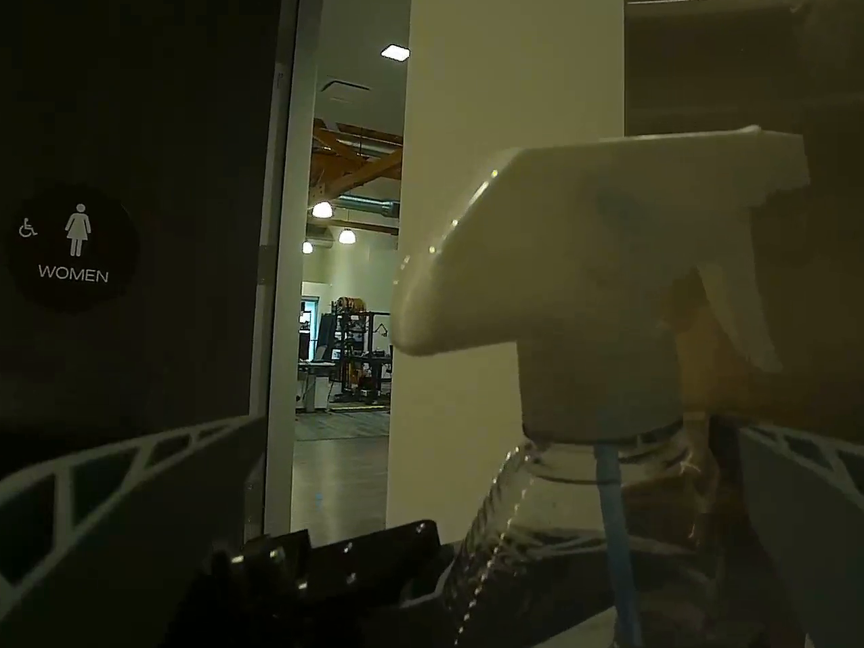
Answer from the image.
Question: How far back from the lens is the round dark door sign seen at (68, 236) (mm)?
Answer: 1488 mm

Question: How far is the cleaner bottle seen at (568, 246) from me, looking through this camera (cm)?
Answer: 11.8 cm

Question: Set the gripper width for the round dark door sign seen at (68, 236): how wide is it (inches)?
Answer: 11.7 in

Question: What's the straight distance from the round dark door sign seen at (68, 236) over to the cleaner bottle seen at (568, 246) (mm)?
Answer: 1703 mm

